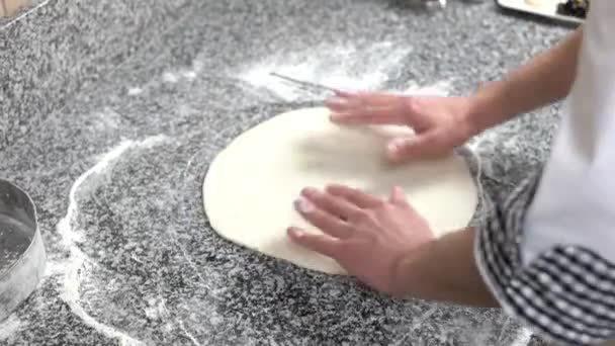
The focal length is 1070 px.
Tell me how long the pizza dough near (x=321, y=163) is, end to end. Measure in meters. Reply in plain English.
It's 0.34 meters long.

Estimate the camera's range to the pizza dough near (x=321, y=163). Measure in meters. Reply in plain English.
1.39 meters from the camera.

